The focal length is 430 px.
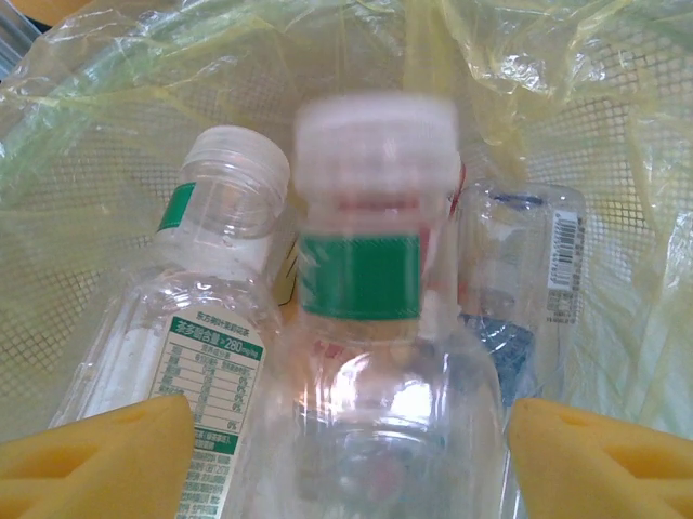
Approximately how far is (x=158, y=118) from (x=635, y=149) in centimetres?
16.9

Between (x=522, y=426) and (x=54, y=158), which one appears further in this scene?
(x=54, y=158)

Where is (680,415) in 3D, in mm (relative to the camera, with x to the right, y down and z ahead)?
(124, 57, 157)

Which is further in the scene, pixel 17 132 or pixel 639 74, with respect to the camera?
pixel 17 132

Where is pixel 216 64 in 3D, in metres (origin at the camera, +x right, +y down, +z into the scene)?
(-0.050, -0.076, 0.164)

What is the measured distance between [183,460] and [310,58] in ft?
0.484

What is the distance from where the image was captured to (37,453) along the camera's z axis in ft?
0.226

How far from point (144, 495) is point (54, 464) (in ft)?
0.051

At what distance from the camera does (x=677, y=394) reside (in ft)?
0.525

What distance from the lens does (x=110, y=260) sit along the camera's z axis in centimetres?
17.6

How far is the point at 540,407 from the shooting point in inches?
3.28

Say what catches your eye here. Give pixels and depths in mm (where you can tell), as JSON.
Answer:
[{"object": "blue-labelled bottle", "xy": [520, 281]}, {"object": "green-banded bottle", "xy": [363, 325]}, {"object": "yellow-green liner", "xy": [606, 97], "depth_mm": 125}, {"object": "white-capped bottle", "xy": [207, 314]}]

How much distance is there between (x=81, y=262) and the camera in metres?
0.164

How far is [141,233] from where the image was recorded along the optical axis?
0.187m

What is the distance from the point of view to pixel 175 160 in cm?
18.5

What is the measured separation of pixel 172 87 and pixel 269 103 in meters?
0.039

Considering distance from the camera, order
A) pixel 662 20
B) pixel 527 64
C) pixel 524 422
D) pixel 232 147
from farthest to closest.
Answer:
pixel 232 147, pixel 527 64, pixel 662 20, pixel 524 422

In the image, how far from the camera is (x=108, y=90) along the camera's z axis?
15.4 cm
